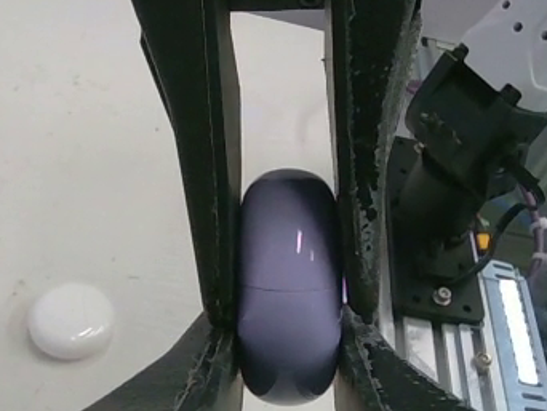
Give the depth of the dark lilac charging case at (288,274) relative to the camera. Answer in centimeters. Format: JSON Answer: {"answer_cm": 11.3}
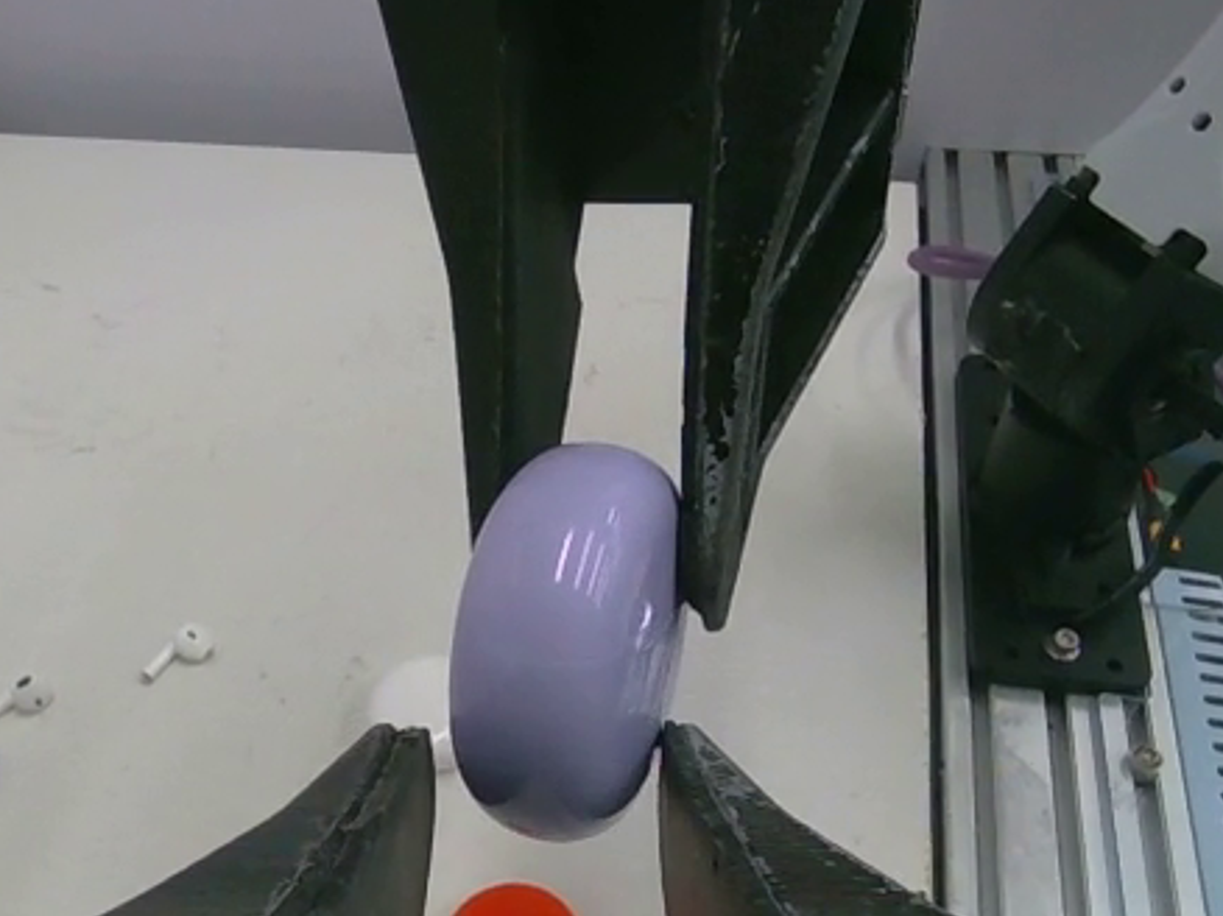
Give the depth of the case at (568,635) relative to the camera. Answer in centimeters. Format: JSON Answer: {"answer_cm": 11.8}
